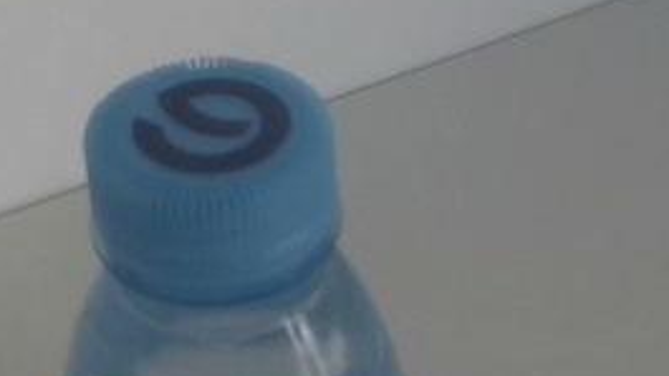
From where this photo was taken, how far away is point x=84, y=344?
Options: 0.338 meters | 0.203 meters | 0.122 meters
0.338 meters
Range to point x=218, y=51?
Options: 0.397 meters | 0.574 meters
0.397 meters
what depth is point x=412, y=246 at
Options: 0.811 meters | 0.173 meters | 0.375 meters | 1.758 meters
0.375 meters
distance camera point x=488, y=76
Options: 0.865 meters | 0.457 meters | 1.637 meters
0.457 meters
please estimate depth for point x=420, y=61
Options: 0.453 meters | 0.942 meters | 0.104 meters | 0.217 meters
0.453 meters
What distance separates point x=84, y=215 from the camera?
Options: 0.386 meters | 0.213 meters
0.386 meters
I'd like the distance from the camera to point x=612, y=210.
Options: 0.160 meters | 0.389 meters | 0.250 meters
0.389 meters
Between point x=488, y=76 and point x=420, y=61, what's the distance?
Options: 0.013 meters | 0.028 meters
0.028 meters
